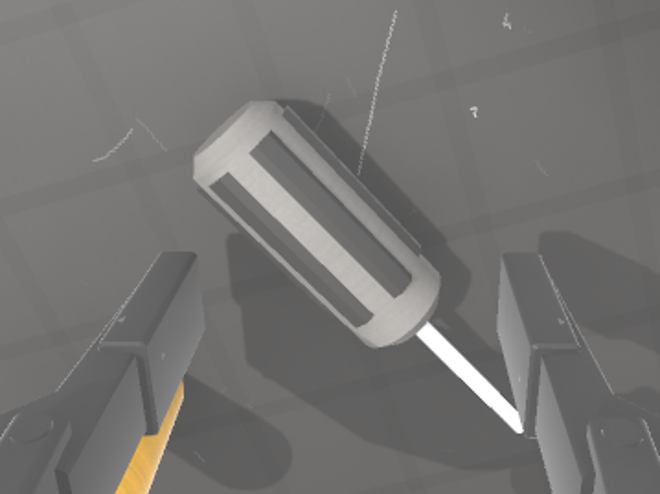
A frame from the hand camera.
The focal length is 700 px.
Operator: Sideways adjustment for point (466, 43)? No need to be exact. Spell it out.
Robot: Right: two centimetres
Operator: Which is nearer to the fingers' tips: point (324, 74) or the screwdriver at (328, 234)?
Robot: The screwdriver at (328, 234)
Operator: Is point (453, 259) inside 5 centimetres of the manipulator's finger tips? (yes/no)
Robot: Yes
